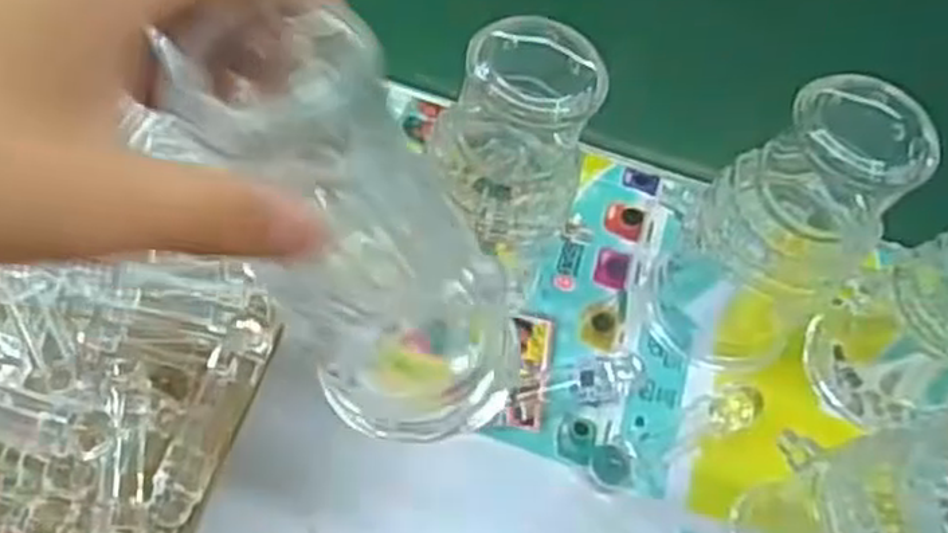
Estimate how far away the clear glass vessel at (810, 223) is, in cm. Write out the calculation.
Opposite edges: (906, 93), (668, 348)
True size ≈ 16.0 cm
Size in the image = sqrt((906 - 668)^2 + (348 - 93)^2) = 349 px
Focal length ≈ 970 px
Distance from the camera = focal length * true size / size in the image = 970 * 16.0 / 349 = 44.5 cm
